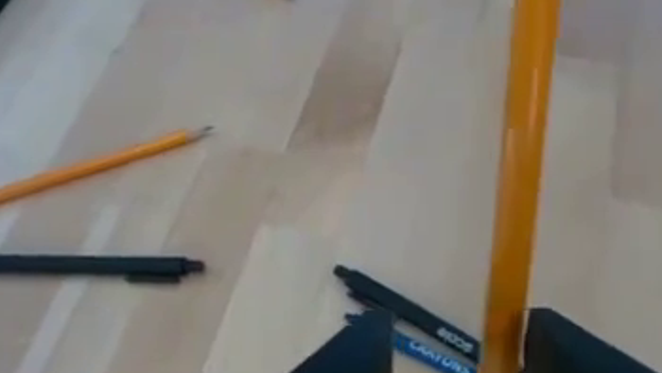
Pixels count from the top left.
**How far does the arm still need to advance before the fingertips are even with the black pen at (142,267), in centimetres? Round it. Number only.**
20

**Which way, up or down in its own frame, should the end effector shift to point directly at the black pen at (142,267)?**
down

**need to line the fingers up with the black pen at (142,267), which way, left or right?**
left

